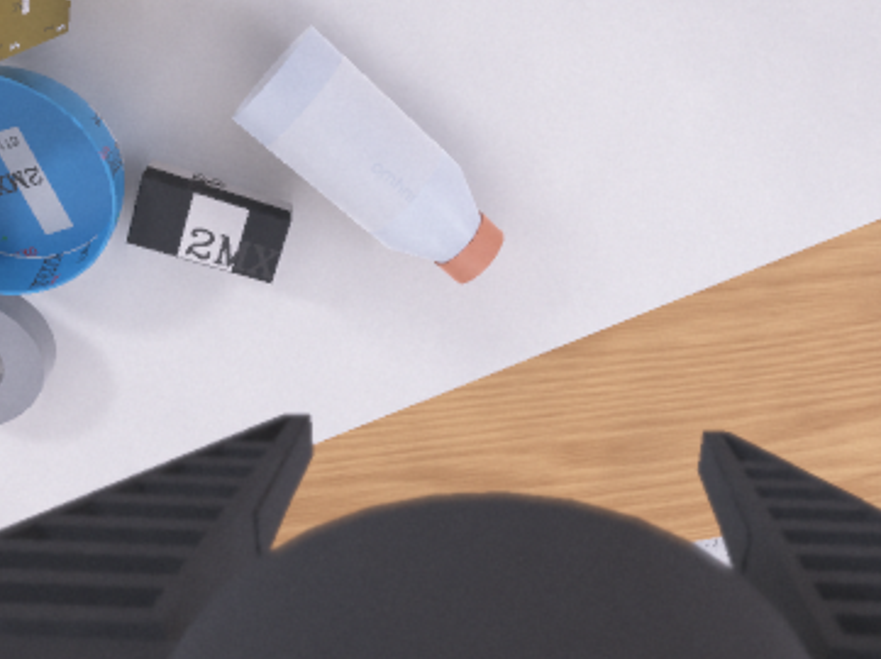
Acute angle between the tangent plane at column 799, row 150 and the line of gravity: 90 deg
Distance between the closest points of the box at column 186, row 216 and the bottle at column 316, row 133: 17 millimeters
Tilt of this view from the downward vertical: 27 deg
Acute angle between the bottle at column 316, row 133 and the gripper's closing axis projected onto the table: 44 deg
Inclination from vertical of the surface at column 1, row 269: 6 deg
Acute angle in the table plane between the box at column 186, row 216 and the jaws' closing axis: 21 deg
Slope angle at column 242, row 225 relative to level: 0 deg
